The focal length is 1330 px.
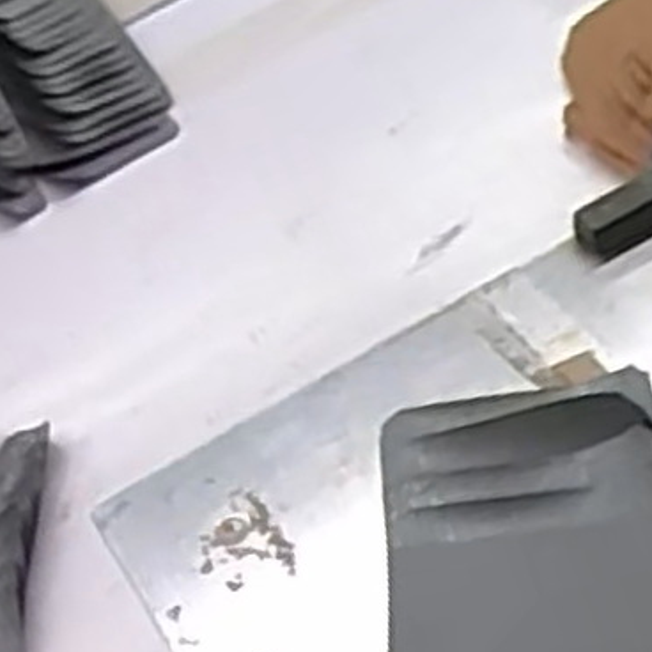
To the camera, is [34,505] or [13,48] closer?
[34,505]

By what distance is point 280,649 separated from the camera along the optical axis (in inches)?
16.08

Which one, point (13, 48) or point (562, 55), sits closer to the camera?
point (562, 55)

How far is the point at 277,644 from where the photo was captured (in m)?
0.409

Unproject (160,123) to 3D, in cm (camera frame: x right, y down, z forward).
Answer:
(-10.7, -13.0, 87.4)

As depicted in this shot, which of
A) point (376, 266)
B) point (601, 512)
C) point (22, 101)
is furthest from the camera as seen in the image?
point (22, 101)

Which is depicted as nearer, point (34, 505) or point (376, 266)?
point (34, 505)

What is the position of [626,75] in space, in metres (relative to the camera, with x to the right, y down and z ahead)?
(0.165, -0.137, 0.744)

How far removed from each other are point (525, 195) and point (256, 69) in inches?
10.58

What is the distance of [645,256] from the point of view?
0.500m

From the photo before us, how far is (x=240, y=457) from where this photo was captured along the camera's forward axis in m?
0.467

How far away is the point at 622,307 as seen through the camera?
482 mm

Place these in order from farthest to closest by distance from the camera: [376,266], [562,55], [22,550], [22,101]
[22,101] → [562,55] → [376,266] → [22,550]

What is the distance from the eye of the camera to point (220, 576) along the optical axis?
1.420 ft

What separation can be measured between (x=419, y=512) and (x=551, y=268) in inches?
5.05

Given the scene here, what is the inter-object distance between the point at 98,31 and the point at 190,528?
1.985 ft

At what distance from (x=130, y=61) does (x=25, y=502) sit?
0.400m

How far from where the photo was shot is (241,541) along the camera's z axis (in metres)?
0.439

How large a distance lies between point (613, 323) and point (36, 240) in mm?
435

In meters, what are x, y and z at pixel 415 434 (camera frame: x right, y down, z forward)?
(0.030, 0.037, 0.452)

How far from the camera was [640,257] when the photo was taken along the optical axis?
0.500 m

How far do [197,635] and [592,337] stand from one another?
0.173 meters

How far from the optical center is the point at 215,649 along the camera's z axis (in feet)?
1.355
